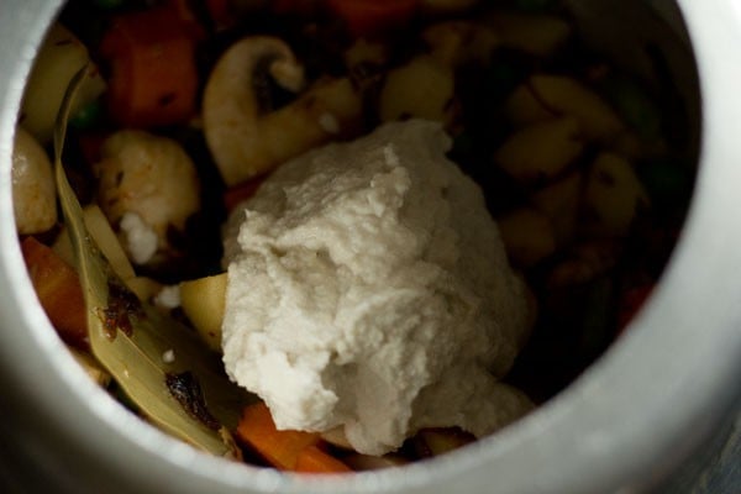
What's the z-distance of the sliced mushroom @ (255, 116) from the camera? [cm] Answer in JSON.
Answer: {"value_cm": 38.0}
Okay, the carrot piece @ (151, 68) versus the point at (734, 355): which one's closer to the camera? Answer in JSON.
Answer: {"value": "point at (734, 355)"}
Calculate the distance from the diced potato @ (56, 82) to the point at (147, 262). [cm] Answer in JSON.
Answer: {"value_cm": 4.6}
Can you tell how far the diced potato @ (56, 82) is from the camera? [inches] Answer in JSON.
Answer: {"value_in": 13.5}
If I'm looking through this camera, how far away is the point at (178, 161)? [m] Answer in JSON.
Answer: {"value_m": 0.370}
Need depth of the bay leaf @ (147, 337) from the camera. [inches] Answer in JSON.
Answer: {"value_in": 13.1}
